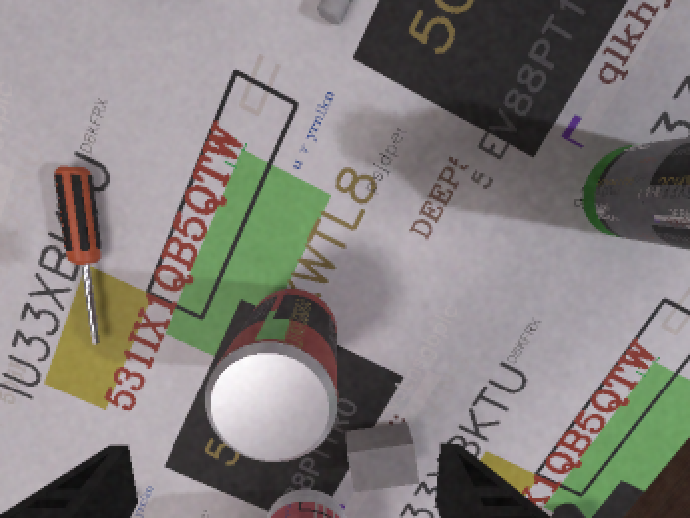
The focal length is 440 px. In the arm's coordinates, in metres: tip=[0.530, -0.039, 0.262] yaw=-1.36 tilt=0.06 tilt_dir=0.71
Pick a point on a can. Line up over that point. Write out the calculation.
Can: at (278, 379)
Spot straight below the gripper: (318, 285)
Error right in the picture ≈ -0.015 m
Error up in the picture ≈ -0.018 m
Picture right, in the arm's axes = (cos(yaw), sin(yaw)) = (cos(-1.36), sin(-1.36)) = (0.209, -0.978)
Picture up, in the arm's axes = (-sin(yaw), cos(yaw)) = (0.978, 0.209)
Move = error right × picture right + error up × picture up = -0.015 × (0.209, -0.978) + (-0.018) × (0.978, 0.209) = (-0.021, 0.011) m
Goal = tip + move = (0.530, -0.039) + (-0.021, 0.011) = (0.509, -0.028) m
Distance to move = √((-0.021)² + 0.011²) = 0.024 m
Lined up before the move (within 0.02 m)? 0.024 ≥ 0.02, so no
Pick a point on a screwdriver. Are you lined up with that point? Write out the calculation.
Screwdriver: at (80, 228)
Spot straight below the gripper: (318, 285)
Error right in the picture ≈ -0.158 m
Error up in the picture ≈ 0.044 m
Picture right, in the arm's axes = (cos(yaw), sin(yaw)) = (cos(-1.36), sin(-1.36)) = (0.209, -0.978)
Picture up, in the arm's axes = (-sin(yaw), cos(yaw)) = (0.978, 0.209)
Move = error right × picture right + error up × picture up = -0.158 × (0.209, -0.978) + 0.044 × (0.978, 0.209) = (0.010, 0.164) m
Goal = tip + move = (0.530, -0.039) + (0.010, 0.164) = (0.540, 0.125) m
Distance to move = √(0.010² + 0.164²) = 0.164 m
Lined up (within 0.02 m)? 0.164 ≥ 0.02, so no
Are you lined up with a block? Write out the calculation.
Block: at (381, 457)
Spot straight below the gripper: (318, 285)
Error right in the picture ≈ 0.047 m
Error up in the picture ≈ -0.124 m
Picture right, in the arm's axes = (cos(yaw), sin(yaw)) = (cos(-1.36), sin(-1.36)) = (0.209, -0.978)
Picture up, in the arm's axes = (-sin(yaw), cos(yaw)) = (0.978, 0.209)
Move = error right × picture right + error up × picture up = 0.047 × (0.209, -0.978) + (-0.124) × (0.978, 0.209) = (-0.111, -0.072) m
Goal = tip + move = (0.530, -0.039) + (-0.111, -0.072) = (0.419, -0.111) m
Distance to move = √((-0.111)² + (-0.072)²) = 0.132 m
Lined up (within 0.02 m)? 0.132 ≥ 0.02, so no
